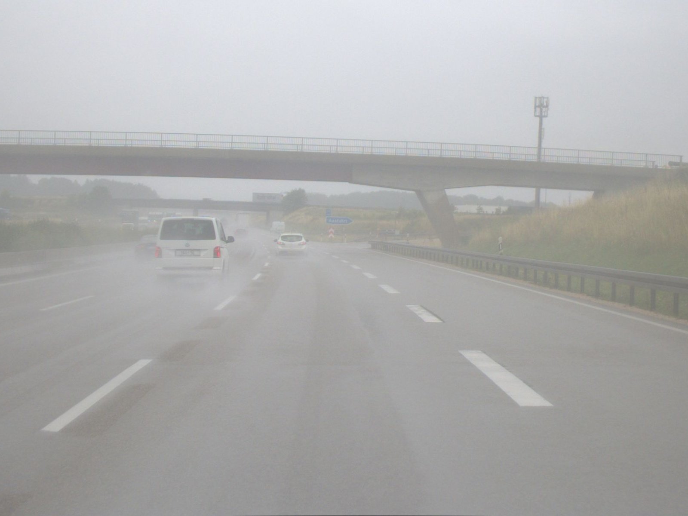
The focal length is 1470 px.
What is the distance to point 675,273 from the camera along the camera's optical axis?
144 feet

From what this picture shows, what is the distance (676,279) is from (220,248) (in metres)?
13.7

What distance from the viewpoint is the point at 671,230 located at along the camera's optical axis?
169 ft

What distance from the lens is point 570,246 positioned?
65.9 metres

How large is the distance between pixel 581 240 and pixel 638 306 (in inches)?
1365

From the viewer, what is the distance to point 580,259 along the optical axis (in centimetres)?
6027

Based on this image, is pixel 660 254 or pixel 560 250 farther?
pixel 560 250

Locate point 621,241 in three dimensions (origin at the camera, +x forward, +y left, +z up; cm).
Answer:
(5687, -1072, 65)

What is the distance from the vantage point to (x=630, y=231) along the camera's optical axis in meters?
56.9

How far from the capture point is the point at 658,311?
1139 inches

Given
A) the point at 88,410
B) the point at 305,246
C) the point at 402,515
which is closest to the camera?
the point at 402,515

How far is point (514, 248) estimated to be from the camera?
5224cm

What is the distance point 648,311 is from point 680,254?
60.0 ft

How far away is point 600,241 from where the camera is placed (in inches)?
2412

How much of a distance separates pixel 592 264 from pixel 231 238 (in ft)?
69.8

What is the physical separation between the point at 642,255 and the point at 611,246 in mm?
6924

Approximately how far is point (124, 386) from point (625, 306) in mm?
18289

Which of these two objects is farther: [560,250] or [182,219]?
[560,250]

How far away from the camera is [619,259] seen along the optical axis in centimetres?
5363

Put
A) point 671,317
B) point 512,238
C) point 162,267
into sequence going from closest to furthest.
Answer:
point 671,317
point 162,267
point 512,238

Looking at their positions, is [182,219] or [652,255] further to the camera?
[652,255]

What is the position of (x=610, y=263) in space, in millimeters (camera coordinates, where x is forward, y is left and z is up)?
(53805, -9729, -214)

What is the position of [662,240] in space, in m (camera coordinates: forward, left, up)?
(49.92, -10.82, 0.59)
